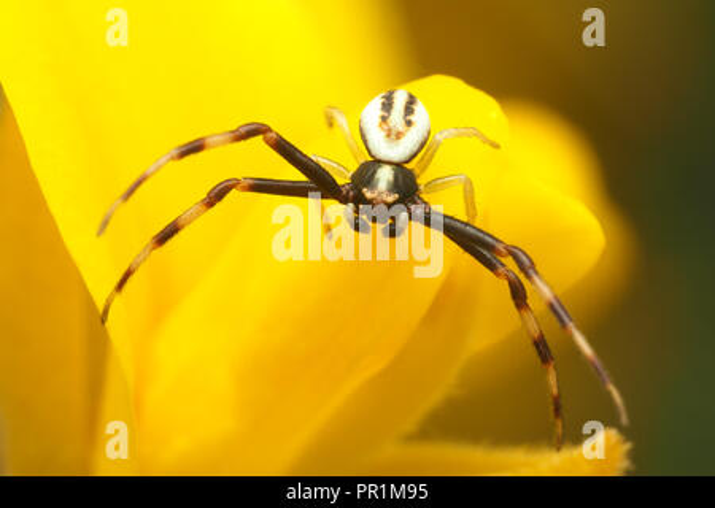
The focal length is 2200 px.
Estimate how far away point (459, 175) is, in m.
0.054
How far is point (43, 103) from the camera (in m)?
0.051
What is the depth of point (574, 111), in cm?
6.7
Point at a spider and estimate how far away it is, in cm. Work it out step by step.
Position in the image: (388, 189)
Edge pixels: (178, 146), (622, 399)
Size in pixels = sqrt((622 - 178)^2 + (399 - 146)^2) = 511 px
Actual size: about 1.4 cm
Distance from the camera = focal length * actual size / size in pixels = 2200 * 1.4 / 511 = 6.0 cm
